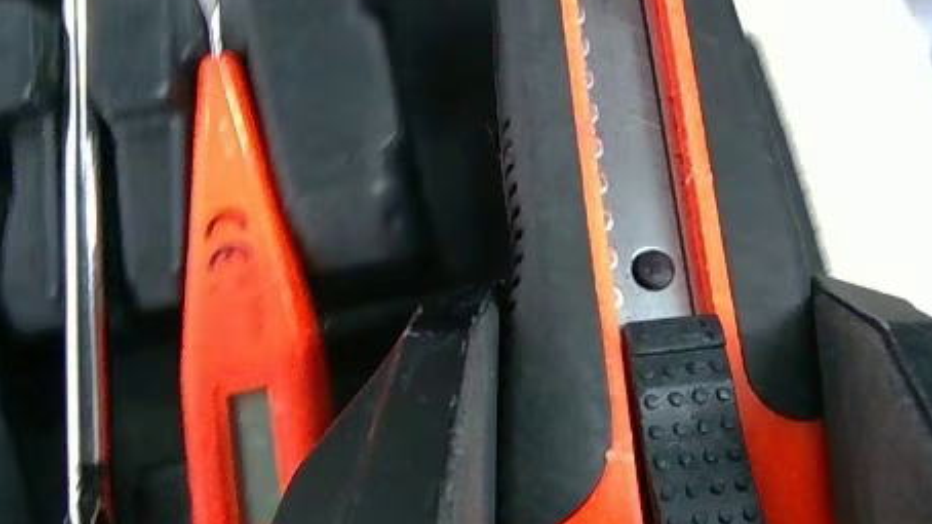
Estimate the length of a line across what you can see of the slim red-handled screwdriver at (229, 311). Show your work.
Actual size ≈ 1.7 cm
Endpoints: (183, 314), (312, 306)
Size in the image = sqrt((312 - 183)^2 + (314 - 306)^2) = 129 px
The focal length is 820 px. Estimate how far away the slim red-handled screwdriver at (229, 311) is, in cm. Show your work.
Depth = focal length * actual size / size in the image = 820 * 1.7 / 129 = 10.8 cm
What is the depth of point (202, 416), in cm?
10.1
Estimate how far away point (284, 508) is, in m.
0.07
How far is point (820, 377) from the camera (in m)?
0.10
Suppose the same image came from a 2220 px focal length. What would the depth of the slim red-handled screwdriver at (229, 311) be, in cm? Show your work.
Depth = focal length * actual size / size in the image = 2220 * 1.7 / 129 = 29.3 cm
